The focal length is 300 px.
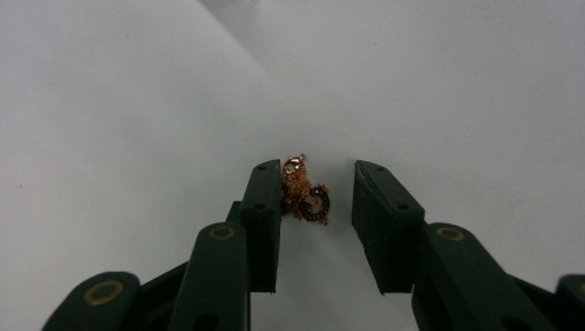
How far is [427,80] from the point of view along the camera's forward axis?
10.7 centimetres

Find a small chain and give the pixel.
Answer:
(304,195)

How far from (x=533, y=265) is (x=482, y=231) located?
0.078ft

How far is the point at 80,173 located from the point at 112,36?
52mm

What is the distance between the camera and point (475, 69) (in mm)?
106

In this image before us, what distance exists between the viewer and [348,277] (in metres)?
0.113

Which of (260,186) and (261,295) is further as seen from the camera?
(261,295)

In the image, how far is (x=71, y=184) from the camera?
0.112 meters

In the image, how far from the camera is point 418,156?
0.358 ft

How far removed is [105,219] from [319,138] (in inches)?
3.39

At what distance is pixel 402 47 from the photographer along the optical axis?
0.348 feet

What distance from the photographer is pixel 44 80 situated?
10.9 centimetres

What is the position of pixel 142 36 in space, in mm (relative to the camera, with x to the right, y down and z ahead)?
(-54, -46, 107)

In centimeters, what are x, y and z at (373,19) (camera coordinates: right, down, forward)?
(2.9, -5.1, 10.5)

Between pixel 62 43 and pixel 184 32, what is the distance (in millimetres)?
44

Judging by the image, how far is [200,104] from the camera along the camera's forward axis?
10.9 centimetres
